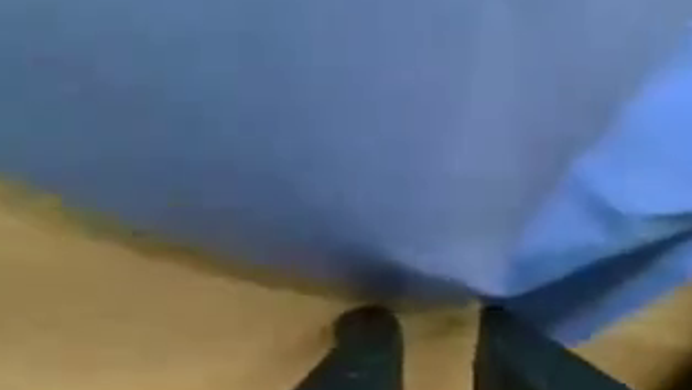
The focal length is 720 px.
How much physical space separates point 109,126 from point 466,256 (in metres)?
0.05

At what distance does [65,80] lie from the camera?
0.08 metres

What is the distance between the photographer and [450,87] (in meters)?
0.09

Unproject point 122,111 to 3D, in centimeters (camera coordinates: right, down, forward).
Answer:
(-2.6, -1.0, 8.6)

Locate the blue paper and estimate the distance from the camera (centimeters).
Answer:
[435, 272], 10.8 centimeters

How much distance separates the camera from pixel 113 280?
0.322 feet

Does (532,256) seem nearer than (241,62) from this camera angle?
No

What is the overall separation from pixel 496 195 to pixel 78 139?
5.6cm

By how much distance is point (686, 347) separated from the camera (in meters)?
0.12

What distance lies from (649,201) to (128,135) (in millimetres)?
74

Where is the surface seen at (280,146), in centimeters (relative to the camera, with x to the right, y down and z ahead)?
(-0.8, -0.6, 9.2)

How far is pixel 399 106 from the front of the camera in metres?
0.09

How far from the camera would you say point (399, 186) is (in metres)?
0.10

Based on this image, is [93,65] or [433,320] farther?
[433,320]

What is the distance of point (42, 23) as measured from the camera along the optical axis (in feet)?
0.26

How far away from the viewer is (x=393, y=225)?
10.2 centimetres

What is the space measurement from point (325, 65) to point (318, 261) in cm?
3.0

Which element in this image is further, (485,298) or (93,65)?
(485,298)
